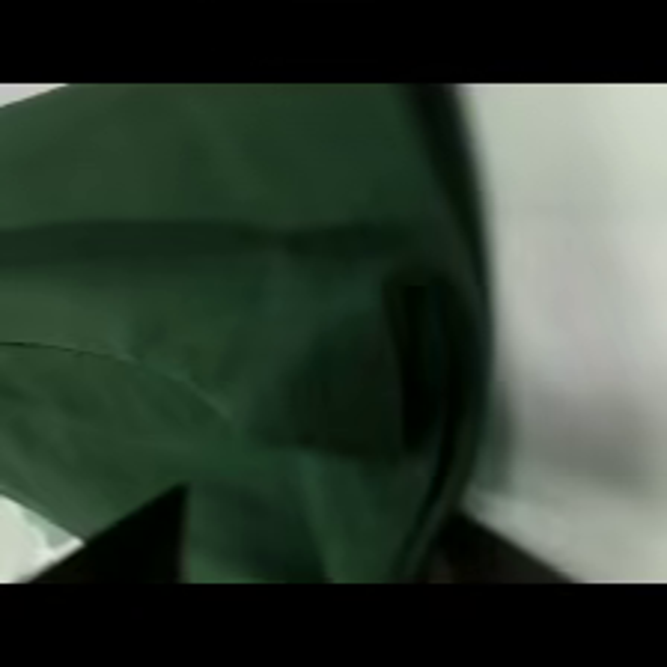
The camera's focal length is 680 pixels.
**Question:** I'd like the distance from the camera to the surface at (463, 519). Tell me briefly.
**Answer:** Somewhere near 16.5 cm.

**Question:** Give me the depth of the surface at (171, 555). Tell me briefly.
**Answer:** About 17.4 cm.

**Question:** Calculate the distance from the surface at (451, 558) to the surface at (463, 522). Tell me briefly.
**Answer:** approx 1.2 cm

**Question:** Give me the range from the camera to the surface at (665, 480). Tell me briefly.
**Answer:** I'd estimate 13.3 cm.

